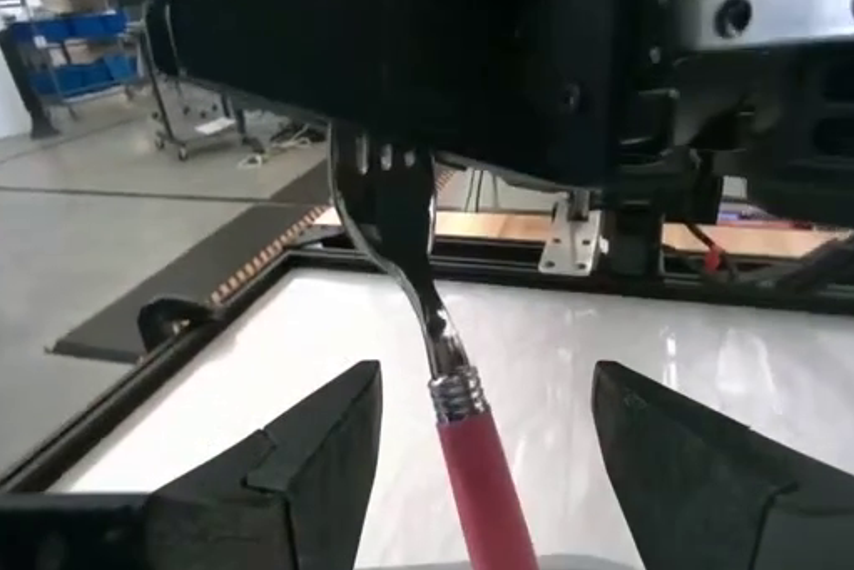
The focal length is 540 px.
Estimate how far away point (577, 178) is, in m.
0.115
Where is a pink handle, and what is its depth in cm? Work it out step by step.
Pixel: (480, 478)
Edges: (458, 512), (518, 497)
Span in the image = √((518 - 458)² + (512 - 497)²) = 62 px
Real span ≈ 1.4 cm
Distance = focal length × real span / span in the image = 540 × 1.4 / 62 = 12.2 cm
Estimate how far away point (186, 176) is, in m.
3.865
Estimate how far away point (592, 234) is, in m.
0.595
